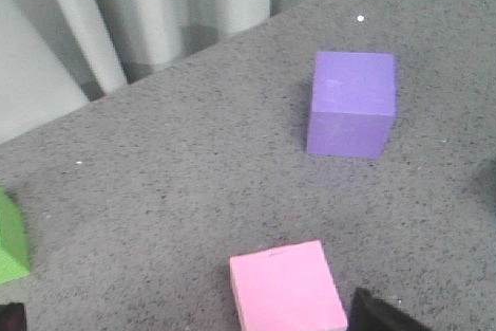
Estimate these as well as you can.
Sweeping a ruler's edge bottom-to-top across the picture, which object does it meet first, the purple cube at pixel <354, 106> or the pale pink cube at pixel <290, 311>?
the pale pink cube
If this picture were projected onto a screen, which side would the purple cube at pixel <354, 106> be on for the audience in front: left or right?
right
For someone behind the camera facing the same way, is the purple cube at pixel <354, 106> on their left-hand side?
no
